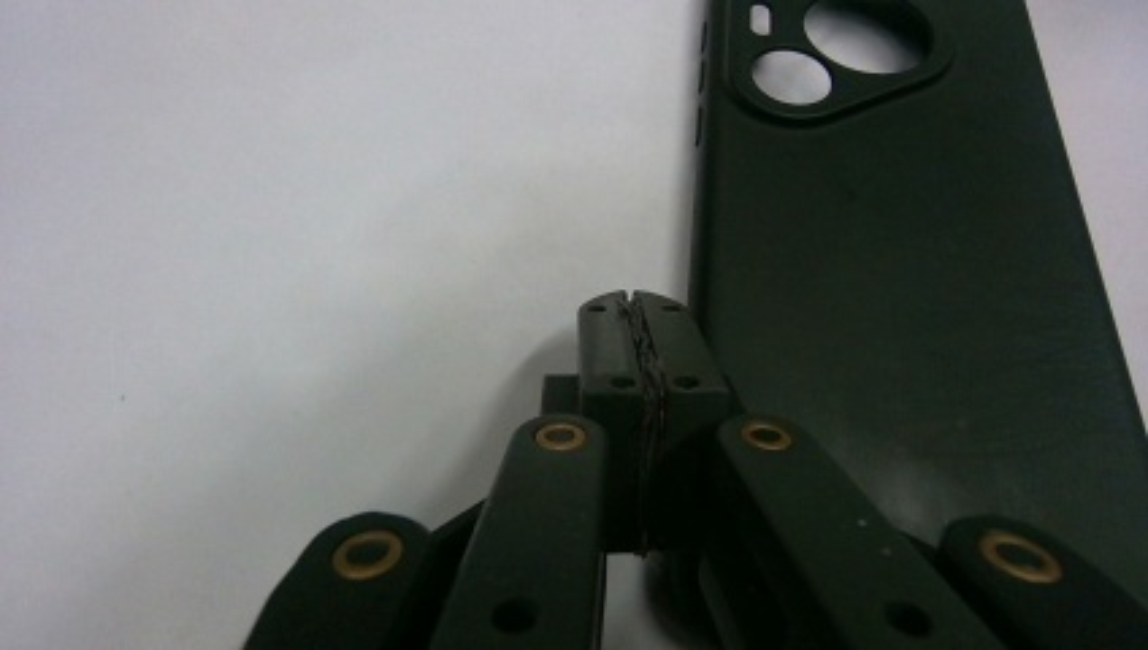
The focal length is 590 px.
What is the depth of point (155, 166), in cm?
13.3
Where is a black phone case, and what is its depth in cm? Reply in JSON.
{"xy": [897, 304], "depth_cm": 10.1}
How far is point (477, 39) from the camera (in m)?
0.151
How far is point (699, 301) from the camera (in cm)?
10.2
